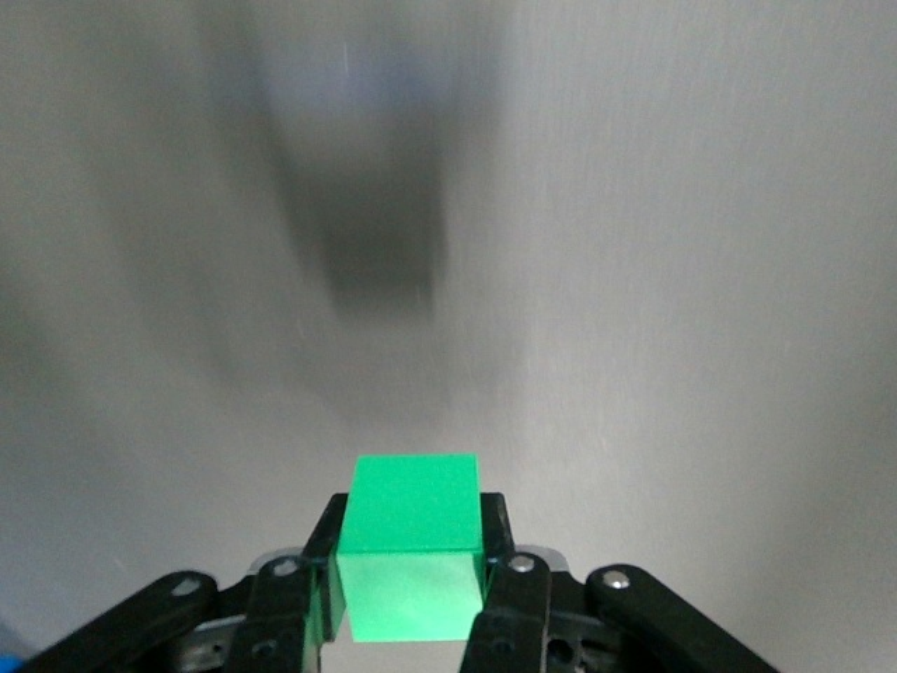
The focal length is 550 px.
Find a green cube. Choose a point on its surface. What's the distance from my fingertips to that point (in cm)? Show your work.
Where the fingertips would meet: at (418, 548), depth ~ 16.4 cm
Green cube: at (409, 554), depth ~ 12.4 cm
Ahead = object depth - fingertip depth = 12.4 - 16.4 = -4.0 cm
Right of the fingertips ~ 0.0 cm
Down from the fingertips ~ -1.4 cm
Distance = sqrt(ahead**2 + right**2 + down**2) = sqrt((-4.0)**2 + 0.0**2 + (-1.4)**2) = 4.2 cm
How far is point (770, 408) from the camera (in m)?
0.225
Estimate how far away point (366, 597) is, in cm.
13.1
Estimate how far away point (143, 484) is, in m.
0.250
